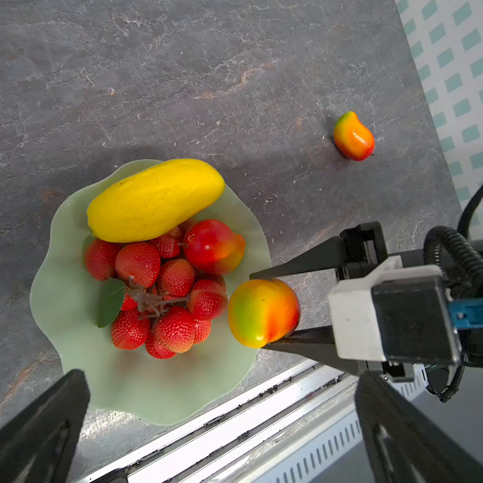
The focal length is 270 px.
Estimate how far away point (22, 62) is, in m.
0.297
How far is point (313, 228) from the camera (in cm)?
42.5
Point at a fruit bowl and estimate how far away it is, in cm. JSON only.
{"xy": [151, 388], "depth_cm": 24.7}
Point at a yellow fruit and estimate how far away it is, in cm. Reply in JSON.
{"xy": [162, 195], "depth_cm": 22.6}
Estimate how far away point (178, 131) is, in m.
0.359
